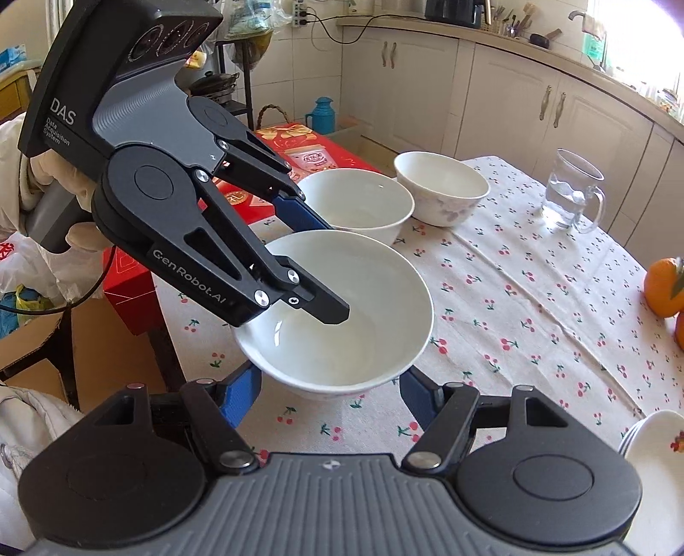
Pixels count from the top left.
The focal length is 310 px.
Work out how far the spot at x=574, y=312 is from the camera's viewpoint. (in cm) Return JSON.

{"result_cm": 26.0}

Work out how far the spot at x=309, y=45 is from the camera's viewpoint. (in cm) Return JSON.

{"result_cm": 132.0}

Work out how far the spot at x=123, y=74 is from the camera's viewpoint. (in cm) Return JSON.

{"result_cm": 7.2}

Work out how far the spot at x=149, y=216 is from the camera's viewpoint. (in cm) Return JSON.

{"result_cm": 8.8}

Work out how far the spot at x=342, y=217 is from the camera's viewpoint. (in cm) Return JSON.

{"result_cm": 32.4}

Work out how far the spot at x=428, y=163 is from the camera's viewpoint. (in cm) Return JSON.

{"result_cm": 35.3}

